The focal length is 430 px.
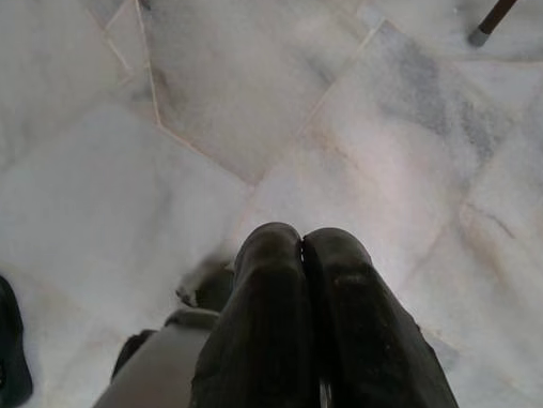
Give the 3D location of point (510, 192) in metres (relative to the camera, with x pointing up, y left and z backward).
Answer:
(0.019, -0.393, -0.686)

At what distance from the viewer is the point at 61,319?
0.641 m

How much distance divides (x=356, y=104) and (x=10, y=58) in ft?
1.734

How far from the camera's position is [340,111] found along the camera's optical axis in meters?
0.675

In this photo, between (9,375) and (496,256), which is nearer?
(9,375)

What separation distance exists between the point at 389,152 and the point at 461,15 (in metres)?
0.256

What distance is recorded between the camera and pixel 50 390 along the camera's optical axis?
2.090ft

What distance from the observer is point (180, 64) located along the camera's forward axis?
66.5cm

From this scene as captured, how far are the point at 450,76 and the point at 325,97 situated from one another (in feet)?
0.689

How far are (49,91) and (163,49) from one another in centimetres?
18.0

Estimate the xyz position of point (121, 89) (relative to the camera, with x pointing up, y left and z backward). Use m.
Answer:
(0.173, 0.228, -0.660)

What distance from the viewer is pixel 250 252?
80 millimetres

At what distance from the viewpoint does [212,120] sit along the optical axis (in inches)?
26.12

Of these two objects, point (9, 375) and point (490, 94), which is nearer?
point (9, 375)

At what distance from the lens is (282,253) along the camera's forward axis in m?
0.076

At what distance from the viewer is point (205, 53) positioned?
668 millimetres

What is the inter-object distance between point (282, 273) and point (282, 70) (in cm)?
64.3

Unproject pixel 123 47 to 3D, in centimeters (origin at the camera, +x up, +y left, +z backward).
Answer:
(23.7, 22.5, -66.3)

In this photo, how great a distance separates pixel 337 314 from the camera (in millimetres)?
63

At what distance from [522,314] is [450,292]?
0.129m
